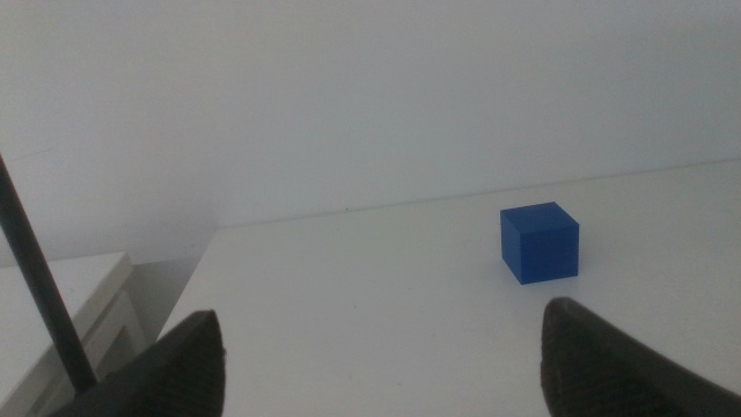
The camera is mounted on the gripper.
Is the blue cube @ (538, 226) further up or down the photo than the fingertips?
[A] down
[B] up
[B] up
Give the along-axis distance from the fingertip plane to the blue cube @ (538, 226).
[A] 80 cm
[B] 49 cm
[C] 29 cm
[C] 29 cm
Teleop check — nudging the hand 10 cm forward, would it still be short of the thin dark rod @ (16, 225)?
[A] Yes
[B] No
[A] Yes
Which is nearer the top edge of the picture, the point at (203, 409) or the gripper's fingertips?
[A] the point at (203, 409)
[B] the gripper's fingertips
[B] the gripper's fingertips
